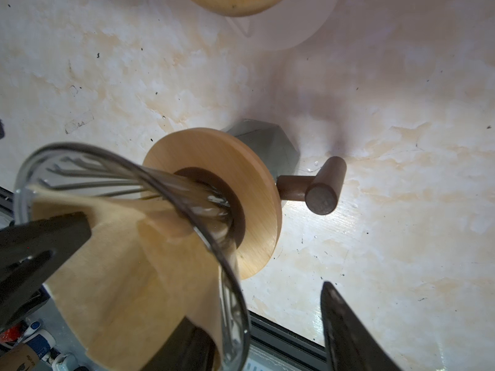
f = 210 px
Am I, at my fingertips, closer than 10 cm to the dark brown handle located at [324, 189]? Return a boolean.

True

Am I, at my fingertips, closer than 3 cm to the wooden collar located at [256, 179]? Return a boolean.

False

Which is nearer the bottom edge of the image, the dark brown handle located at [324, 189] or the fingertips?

The fingertips

